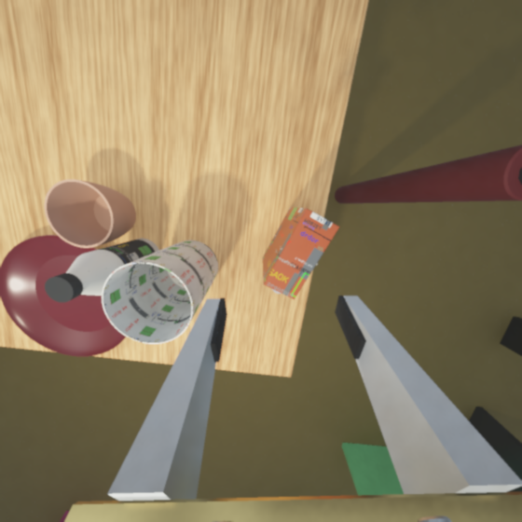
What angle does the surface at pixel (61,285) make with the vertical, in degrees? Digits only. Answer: 90
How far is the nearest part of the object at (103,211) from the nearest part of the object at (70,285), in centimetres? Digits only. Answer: 0.7
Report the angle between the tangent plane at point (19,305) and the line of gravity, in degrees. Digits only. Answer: 60
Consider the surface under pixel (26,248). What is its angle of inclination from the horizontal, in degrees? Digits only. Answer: 34
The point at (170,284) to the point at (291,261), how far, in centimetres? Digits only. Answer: 24.5
